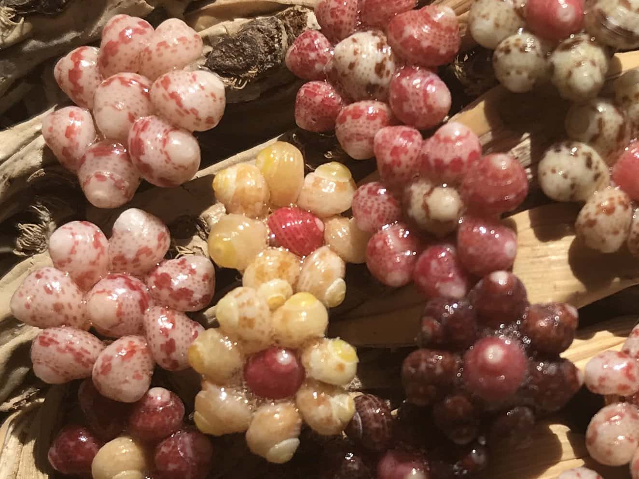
* **Euclidean distance the pink petal shell arrangement near 114,305 to the white shell with red speckles near 190,99:** 14 mm.
* **sensor-to-white shell with red speckles near 190,99 distance:** 86 mm.
* **lens-to-pink petal shell arrangement near 114,305 distance:** 85 mm.
* **pixel 360,288 camera depth:** 91 mm.
